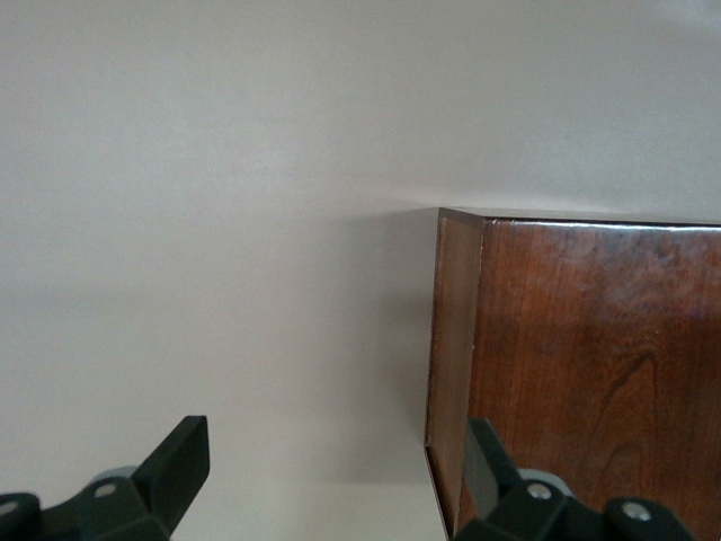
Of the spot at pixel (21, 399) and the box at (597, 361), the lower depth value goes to the box at (597, 361).
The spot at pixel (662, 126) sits 0.555 meters from the camera.
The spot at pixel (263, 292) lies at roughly 0.592 meters from the camera.
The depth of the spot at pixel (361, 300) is 0.595 meters.
